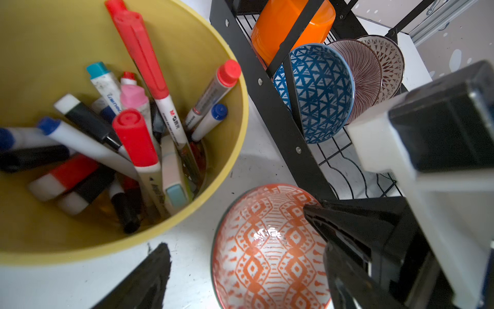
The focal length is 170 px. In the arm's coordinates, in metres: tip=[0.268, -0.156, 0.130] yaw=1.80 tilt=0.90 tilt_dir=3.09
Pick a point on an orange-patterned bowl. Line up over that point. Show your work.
Orange-patterned bowl: at (268, 247)
Going straight down, the gripper lands at: (209, 238)
Gap right in the image ≈ 0.048 m
Gap up in the image ≈ -0.006 m
Image right, in the arm's axes = (cos(yaw), sin(yaw)) = (cos(1.80), sin(1.80)) = (-0.227, 0.974)
Image up, in the arm's axes = (-sin(yaw), cos(yaw)) = (-0.974, -0.227)
Move = gap right * image right + gap up * image up = 0.048 * (-0.227, 0.974) + (-0.006) * (-0.974, -0.227) = (-0.005, 0.048) m
Goal = tip + move = (0.268, -0.156) + (-0.005, 0.048) = (0.263, -0.108) m
Distance to move = sqrt((-0.005)^2 + 0.048^2) = 0.048 m
Lined up before moving (within 0.02 m)? 0.048 >= 0.02, so no
